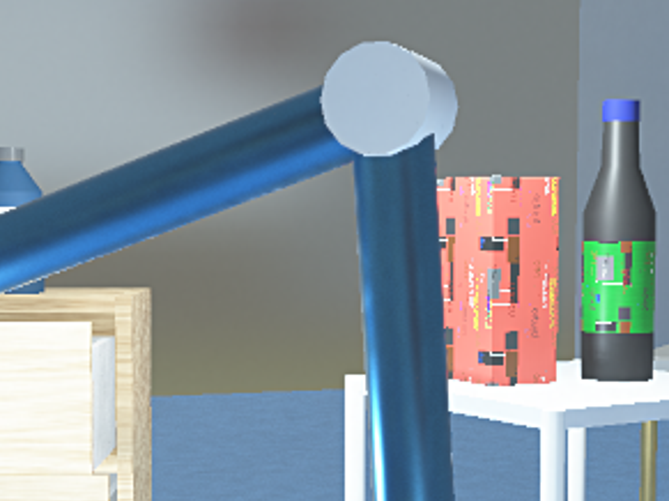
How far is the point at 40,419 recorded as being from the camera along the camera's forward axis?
1212 mm

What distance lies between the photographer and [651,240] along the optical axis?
1.168 meters

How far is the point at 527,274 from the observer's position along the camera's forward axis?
1.136 meters

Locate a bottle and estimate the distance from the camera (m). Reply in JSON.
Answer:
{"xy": [619, 258], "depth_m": 1.158}

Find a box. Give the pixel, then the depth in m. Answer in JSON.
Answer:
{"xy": [500, 279], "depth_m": 1.124}

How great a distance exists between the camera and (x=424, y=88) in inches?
27.02
